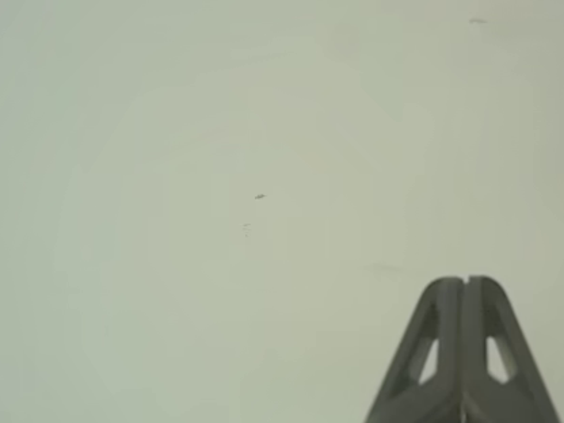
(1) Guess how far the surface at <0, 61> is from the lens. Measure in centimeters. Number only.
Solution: 65.1
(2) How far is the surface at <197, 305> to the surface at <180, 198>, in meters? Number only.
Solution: 0.112
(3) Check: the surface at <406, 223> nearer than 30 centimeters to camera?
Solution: nope
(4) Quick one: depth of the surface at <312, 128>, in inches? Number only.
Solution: 24.7
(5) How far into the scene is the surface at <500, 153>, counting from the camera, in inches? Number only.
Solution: 23.8
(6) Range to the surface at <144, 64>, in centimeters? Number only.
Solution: 63.3
